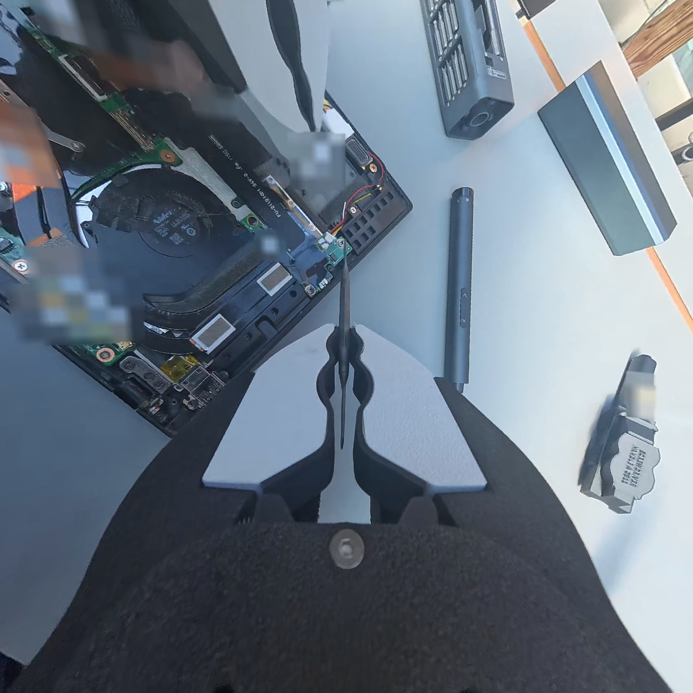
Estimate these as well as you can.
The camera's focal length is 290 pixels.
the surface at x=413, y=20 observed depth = 23.9 centimetres
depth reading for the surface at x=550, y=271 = 28.3 centimetres
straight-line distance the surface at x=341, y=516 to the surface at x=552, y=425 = 21.2 centimetres
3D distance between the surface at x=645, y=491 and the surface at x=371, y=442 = 29.6 centimetres
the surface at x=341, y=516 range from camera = 18.2 centimetres
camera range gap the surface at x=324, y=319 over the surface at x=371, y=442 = 11.6 centimetres
